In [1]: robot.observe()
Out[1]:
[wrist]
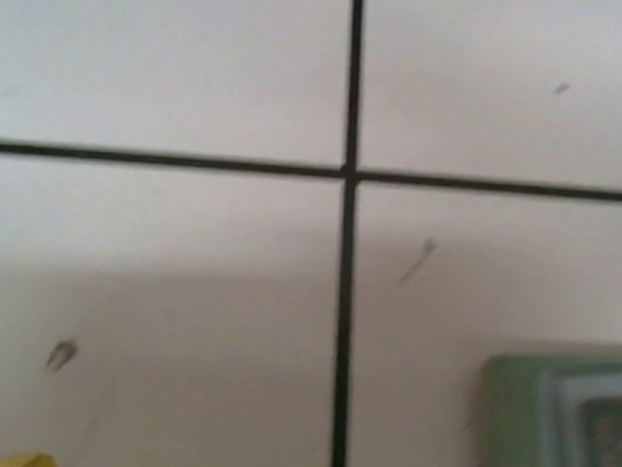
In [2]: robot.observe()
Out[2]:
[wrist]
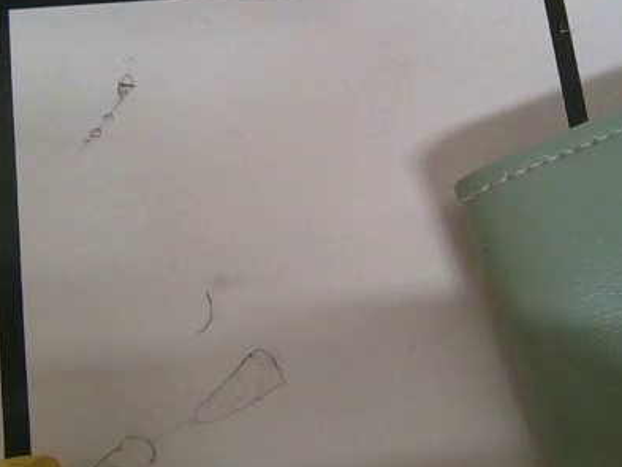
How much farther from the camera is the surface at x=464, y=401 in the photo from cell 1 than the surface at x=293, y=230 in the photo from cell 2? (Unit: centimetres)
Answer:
3.6 centimetres
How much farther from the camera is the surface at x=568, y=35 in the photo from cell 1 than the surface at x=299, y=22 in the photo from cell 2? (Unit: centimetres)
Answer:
6.3 centimetres
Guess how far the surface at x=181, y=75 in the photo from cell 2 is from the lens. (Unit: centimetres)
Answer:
About 11.1 centimetres
